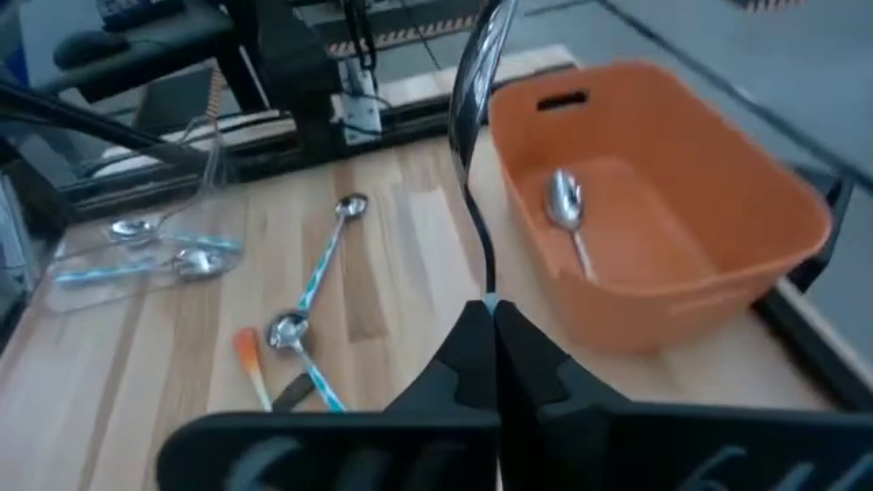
<question>What's the orange bin's width?</question>
<answer>7.5 in</answer>
<question>So how far away from us is the orange bin in this picture?</question>
<answer>16.1 in</answer>
<question>need distance the orange bin at column 704, row 222 to the spoon at column 565, row 206</question>
<answer>5.1 in</answer>
